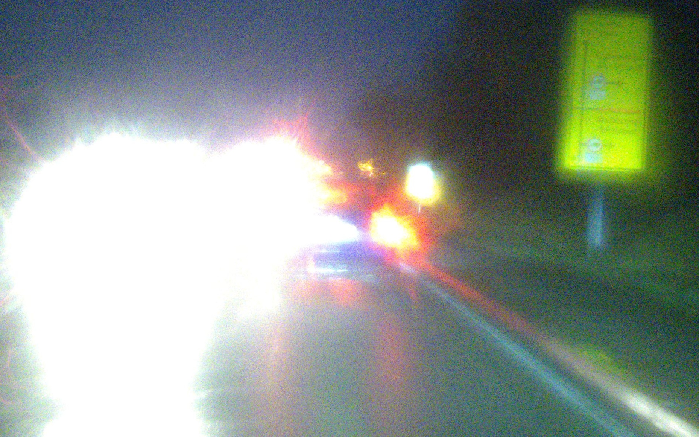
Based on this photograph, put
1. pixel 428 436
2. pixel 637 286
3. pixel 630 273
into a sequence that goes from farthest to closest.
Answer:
pixel 630 273 > pixel 637 286 > pixel 428 436

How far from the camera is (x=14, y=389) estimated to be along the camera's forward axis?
33.3 feet

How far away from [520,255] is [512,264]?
44cm

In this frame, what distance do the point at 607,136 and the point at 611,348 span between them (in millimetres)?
17274

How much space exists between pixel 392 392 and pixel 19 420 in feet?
9.03

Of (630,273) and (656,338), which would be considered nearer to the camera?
(656,338)

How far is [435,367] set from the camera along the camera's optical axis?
1148cm

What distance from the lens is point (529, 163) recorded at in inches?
1134

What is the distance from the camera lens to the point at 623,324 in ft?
46.1

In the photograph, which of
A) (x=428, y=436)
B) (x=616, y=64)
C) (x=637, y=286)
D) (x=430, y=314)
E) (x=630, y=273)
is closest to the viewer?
(x=428, y=436)

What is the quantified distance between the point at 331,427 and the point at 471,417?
1.04 metres

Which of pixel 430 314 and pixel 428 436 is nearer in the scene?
pixel 428 436

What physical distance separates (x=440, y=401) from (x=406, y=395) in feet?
1.17

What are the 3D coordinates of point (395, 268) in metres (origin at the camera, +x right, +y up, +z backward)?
(0.59, -0.64, -16.72)

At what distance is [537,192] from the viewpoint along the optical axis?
2872 centimetres

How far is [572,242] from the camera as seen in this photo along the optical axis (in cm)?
2872

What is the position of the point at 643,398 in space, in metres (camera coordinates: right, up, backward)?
(2.09, -1.27, -9.18)

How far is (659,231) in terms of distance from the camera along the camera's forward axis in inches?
1123

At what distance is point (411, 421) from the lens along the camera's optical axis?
8.72 meters

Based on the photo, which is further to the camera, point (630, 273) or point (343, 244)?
point (630, 273)

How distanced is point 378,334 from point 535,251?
1546cm

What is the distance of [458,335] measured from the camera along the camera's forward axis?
46.0 feet

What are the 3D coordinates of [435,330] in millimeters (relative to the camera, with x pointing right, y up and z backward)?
(969, -1252, -14535)
